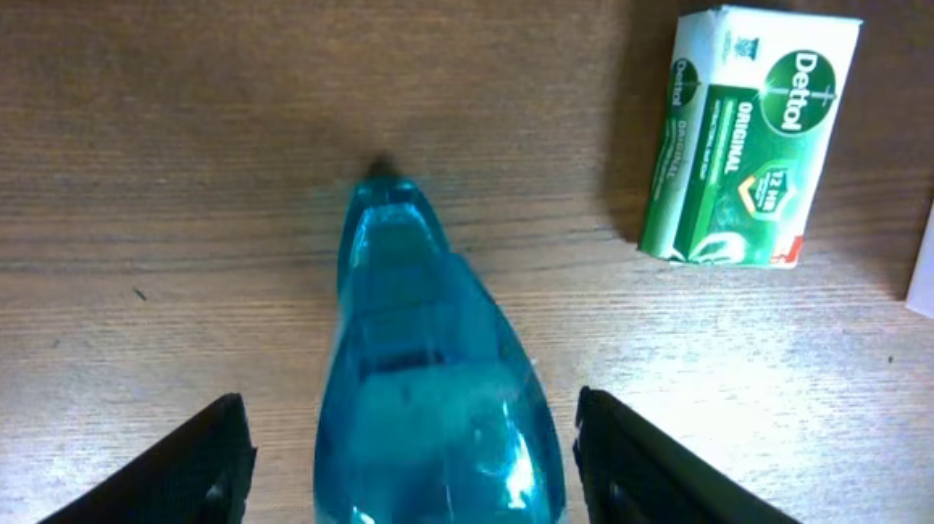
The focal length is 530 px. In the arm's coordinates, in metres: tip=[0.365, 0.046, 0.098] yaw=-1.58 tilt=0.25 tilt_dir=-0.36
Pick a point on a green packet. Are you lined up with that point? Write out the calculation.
Green packet: at (760, 58)
Going straight down, the gripper lands at: (414, 419)
Gap right in the picture ≈ 0.119 m
Gap up in the picture ≈ 0.074 m
Picture right, in the arm's axes = (cos(yaw), sin(yaw)) = (cos(-1.58), sin(-1.58)) = (-0.009, -1.000)
Picture up, in the arm's axes = (-sin(yaw), cos(yaw)) = (1.000, -0.009)
Move = gap right × picture right + gap up × picture up = 0.119 × (-0.009, -1.000) + 0.074 × (1.000, -0.009) = (0.073, -0.120) m
New position = tip + move = (0.365, 0.046) + (0.073, -0.120) = (0.438, -0.074) m
Distance to move = √(0.073² + (-0.120)²) = 0.140 m
Lined up (within 0.02 m)? 0.140 ≥ 0.02, so no
